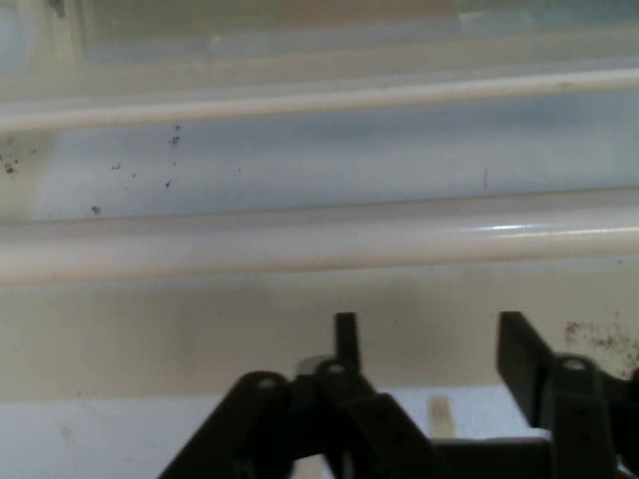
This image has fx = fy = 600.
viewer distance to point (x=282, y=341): 28.3 centimetres
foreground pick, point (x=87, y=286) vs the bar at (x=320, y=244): The bar at (x=320, y=244)
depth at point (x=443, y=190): 31.0 centimetres
